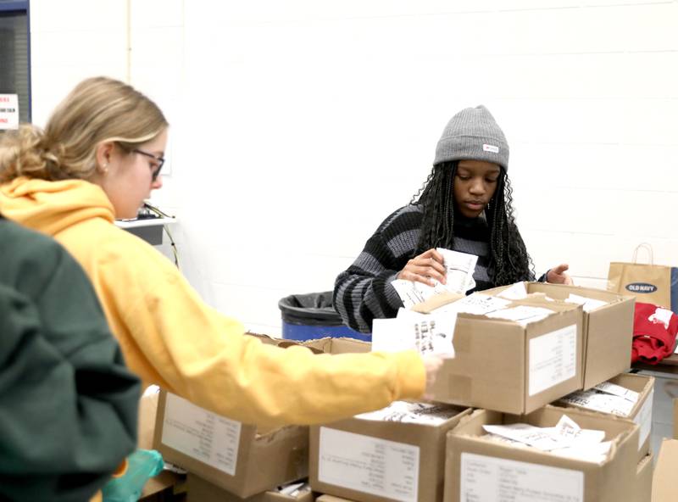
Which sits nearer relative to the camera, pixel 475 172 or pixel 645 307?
pixel 475 172

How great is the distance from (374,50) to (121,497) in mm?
2851

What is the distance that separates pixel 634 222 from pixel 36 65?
11.6ft

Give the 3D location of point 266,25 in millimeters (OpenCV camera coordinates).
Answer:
(-377, -1175, 4008)

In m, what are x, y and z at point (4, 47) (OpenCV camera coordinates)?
(-2.16, -1.32, 4.98)

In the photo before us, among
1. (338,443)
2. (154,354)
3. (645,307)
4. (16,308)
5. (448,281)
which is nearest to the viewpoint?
(16,308)

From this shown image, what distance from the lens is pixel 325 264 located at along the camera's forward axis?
398 cm

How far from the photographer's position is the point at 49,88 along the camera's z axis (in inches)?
183

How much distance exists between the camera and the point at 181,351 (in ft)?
3.68

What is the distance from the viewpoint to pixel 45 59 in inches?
182

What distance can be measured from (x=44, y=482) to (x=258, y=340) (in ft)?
1.66

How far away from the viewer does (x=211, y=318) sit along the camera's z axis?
1161 millimetres

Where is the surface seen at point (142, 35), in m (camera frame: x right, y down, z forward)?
(-1.10, -1.21, 4.32)

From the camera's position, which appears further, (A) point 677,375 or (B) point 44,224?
(A) point 677,375

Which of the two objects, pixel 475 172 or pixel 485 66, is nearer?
pixel 475 172

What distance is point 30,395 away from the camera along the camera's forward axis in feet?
2.34

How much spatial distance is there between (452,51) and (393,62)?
0.96 feet

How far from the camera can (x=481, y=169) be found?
7.27 feet

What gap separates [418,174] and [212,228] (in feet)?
3.96

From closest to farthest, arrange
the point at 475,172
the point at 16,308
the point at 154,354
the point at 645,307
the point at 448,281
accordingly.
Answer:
the point at 16,308
the point at 154,354
the point at 448,281
the point at 475,172
the point at 645,307

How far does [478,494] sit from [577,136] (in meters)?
2.47

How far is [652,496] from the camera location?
5.71 feet

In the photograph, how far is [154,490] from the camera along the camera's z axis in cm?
157
